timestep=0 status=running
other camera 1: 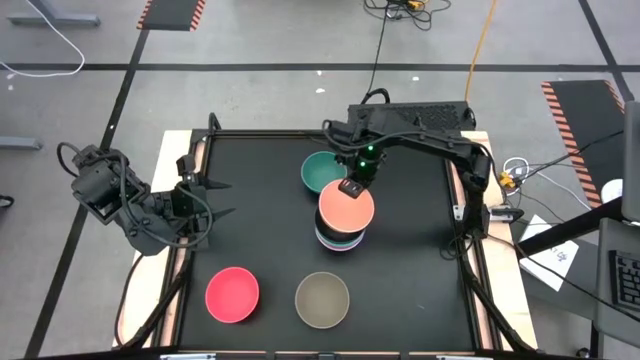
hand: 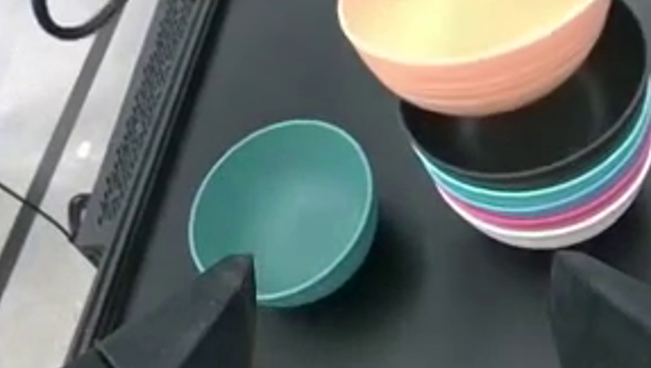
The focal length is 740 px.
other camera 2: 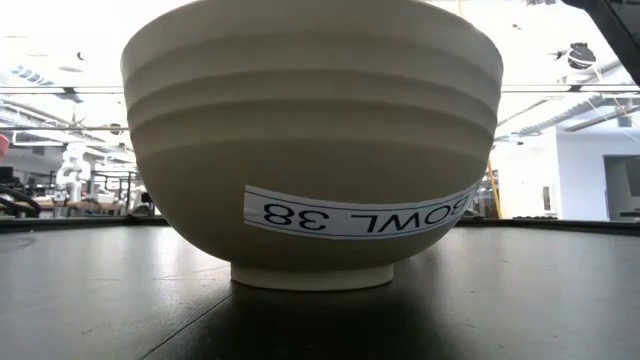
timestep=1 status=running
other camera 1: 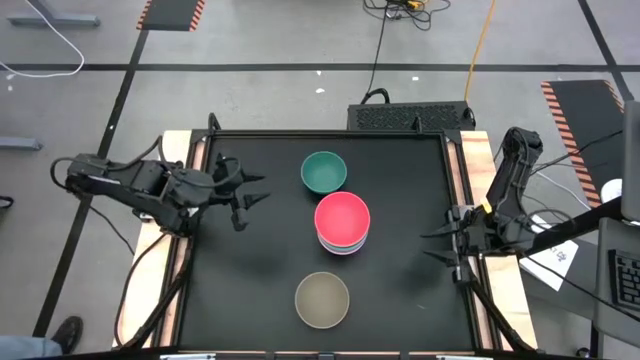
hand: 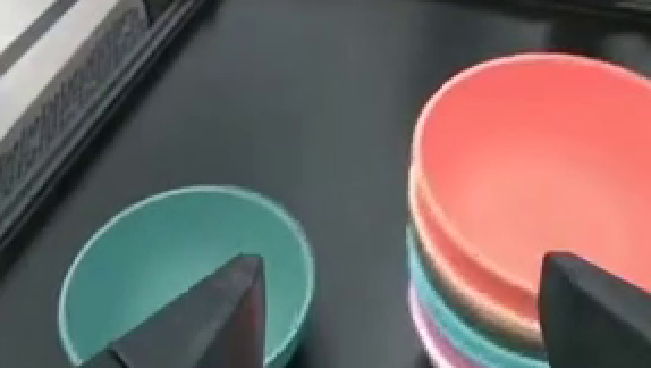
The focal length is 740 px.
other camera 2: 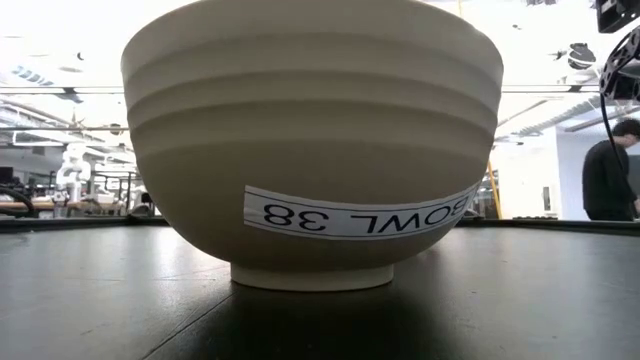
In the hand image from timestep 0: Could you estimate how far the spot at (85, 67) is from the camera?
232.5 centimeters.
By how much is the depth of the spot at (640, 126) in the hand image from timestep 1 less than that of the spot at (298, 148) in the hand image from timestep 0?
23.8 centimeters.
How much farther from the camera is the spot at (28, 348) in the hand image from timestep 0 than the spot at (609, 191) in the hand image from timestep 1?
145.4 centimeters.
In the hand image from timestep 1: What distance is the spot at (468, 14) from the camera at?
70.8 centimeters.
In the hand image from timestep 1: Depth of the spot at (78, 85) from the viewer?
110.9 centimeters.
